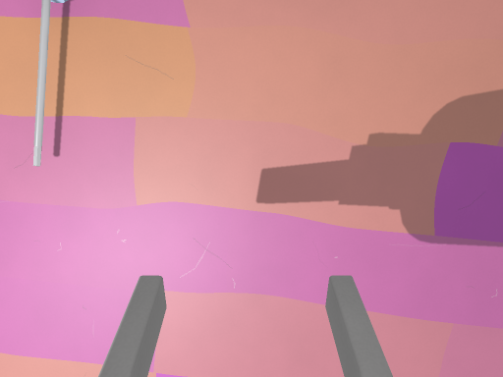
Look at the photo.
Give the horizontal offset in the image from the fingertips to the screwdriver. Answer in m. Roughly is fine. -> Roughly 0.10 m left.
If I want the fingers aimed exactly at point (309, 20), how do I shift them without going forward? Answer in m. Roughly is fine. -> Needs 0.03 m right and 0.08 m up to point at point (309, 20).
In the gripper frame, where vertically is the screwdriver compared with the gripper's line of pointing? Answer in m. Roughly is fine. -> About 0.06 m up.
How far from the camera would you say the screwdriver is? Answer in m. Roughly is fine. -> The depth is 0.17 m.
For alignment with point (472, 237), what lateral step should the arm take? Answer in m. Roughly is fine. -> Looks like 0.11 m right.
What left-right shift would put the TCP in line with point (454, 225)? Answer in m. Roughly is fine. -> My estimate is 0.11 m right.
